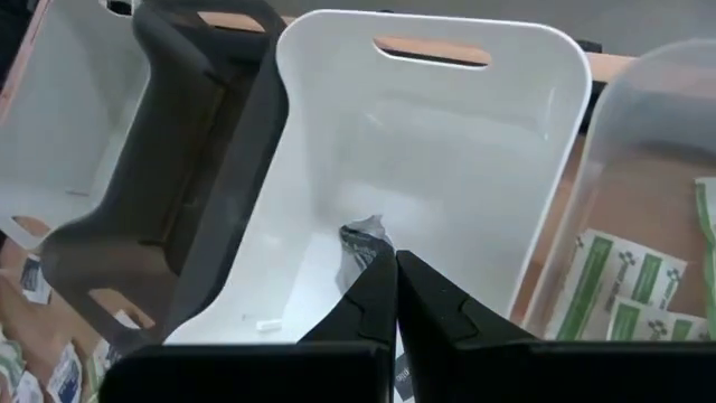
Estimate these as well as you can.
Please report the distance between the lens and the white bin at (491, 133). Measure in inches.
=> 7.6 in
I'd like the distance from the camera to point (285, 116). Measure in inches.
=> 7.6 in
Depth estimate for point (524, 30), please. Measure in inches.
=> 4.8 in
